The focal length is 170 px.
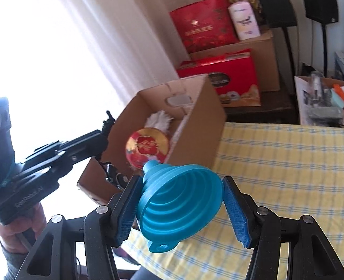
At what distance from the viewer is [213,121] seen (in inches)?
14.14

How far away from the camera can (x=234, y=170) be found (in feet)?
1.082

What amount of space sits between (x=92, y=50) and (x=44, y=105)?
0.212 meters

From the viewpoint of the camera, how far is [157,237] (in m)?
0.102

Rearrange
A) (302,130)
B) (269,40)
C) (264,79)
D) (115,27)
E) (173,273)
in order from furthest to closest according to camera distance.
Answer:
(264,79) → (269,40) → (115,27) → (302,130) → (173,273)

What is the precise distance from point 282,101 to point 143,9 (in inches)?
25.87

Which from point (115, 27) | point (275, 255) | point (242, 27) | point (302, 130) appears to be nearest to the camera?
point (275, 255)

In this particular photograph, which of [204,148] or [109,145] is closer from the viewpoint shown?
[204,148]

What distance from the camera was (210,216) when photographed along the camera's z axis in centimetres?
11.4

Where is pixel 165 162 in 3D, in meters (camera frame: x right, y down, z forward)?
(-0.009, 0.033, 0.240)

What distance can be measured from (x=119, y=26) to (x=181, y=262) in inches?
24.72

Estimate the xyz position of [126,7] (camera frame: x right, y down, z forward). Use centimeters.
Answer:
(-15.0, -40.8, 37.6)

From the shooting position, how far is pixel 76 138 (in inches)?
6.09

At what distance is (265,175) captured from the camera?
28.6cm

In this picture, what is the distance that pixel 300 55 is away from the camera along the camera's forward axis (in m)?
0.642

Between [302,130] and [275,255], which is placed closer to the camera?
[275,255]

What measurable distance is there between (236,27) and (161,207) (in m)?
0.697

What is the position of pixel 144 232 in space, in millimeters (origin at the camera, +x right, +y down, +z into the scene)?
(-19, 61, 97)

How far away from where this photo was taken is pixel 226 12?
45.8 centimetres

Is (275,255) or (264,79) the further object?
(264,79)

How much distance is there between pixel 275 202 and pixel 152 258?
27.1cm

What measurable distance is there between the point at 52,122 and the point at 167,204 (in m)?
0.468

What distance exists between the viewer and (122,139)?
0.464 metres
